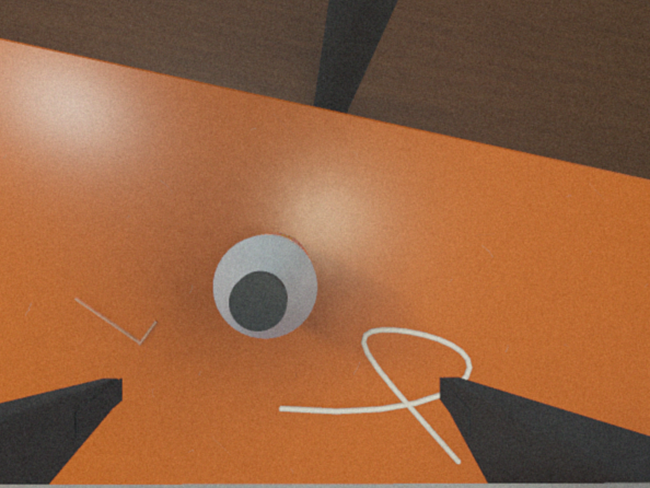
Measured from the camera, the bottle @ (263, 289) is 200 mm away.
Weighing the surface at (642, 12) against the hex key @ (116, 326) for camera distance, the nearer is the hex key @ (116, 326).
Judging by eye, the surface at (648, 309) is 392 mm from the camera.
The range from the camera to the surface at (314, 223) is 364 mm.
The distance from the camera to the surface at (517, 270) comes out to 381 mm.
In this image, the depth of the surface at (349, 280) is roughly 369 mm.
